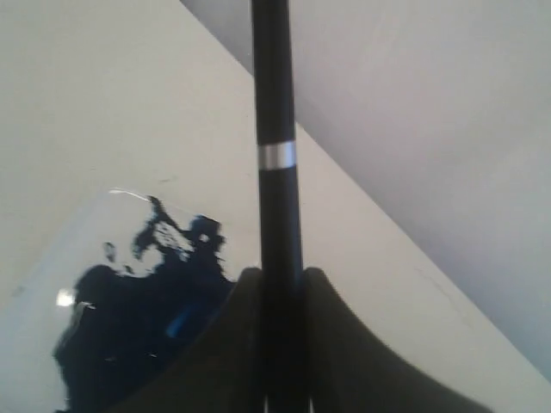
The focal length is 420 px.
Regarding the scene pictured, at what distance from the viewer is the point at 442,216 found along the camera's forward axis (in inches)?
23.52

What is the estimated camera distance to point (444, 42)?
1.672 ft

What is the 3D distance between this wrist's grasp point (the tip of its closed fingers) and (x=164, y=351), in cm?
30.3

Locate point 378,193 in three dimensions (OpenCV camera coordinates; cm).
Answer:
(16.3, 0.9, 66.4)

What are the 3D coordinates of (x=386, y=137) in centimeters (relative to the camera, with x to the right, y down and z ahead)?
(16.4, -7.3, 61.8)

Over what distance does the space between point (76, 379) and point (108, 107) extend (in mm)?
339

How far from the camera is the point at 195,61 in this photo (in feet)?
2.287

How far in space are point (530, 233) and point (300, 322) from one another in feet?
1.688

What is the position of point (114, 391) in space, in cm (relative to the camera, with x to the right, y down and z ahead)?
(-13.0, 16.6, 34.8)

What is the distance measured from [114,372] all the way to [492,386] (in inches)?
16.42

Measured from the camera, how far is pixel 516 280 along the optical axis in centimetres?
55.0

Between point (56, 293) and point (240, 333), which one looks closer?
point (240, 333)

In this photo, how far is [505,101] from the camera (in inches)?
19.03

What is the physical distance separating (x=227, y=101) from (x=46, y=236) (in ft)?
1.113

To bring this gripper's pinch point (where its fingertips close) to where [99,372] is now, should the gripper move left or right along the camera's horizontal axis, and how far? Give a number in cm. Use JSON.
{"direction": "left", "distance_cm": 14.6}

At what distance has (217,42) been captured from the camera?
76.3 cm

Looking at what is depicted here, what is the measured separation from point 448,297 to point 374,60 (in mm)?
336

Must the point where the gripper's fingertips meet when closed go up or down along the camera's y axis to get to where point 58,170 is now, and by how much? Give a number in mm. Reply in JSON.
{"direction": "up", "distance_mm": 52}

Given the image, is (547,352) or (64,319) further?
(547,352)

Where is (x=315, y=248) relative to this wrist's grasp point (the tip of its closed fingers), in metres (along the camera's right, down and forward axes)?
(0.051, 0.044, 0.418)

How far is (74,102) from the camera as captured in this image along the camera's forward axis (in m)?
0.541

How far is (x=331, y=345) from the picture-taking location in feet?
0.266

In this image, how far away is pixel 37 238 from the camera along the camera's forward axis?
410mm

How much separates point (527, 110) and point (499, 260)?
7.92 inches

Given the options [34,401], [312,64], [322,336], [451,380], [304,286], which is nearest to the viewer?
[322,336]

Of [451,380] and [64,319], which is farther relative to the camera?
[451,380]

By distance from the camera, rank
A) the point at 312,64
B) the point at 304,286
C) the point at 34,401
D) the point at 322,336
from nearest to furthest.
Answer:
the point at 322,336, the point at 304,286, the point at 34,401, the point at 312,64
